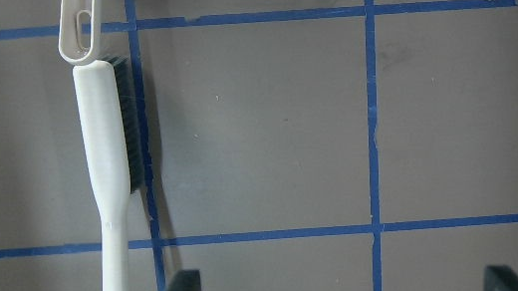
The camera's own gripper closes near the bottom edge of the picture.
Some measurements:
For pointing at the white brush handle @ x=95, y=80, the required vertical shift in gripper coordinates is up.
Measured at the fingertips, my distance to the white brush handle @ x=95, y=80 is 34.5 cm.
